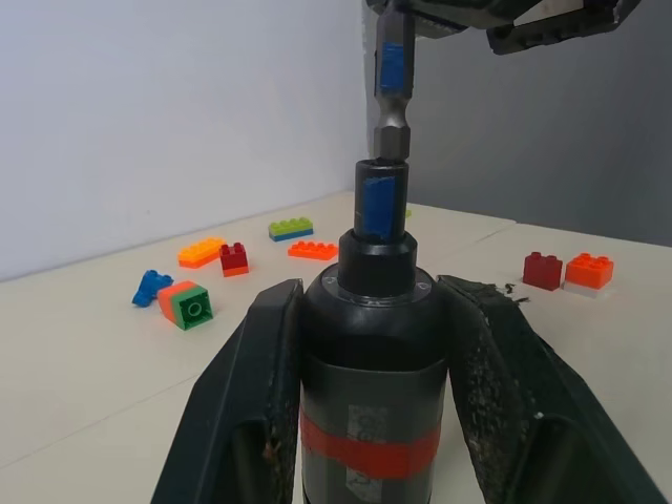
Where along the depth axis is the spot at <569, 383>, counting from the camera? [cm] around 6.3 cm
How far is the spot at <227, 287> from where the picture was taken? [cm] around 47.7 cm
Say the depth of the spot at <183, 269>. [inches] around 21.4 in
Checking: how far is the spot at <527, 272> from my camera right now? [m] around 0.434 m
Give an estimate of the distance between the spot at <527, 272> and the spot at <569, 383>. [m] around 0.407 m
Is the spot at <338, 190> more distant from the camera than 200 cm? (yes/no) no
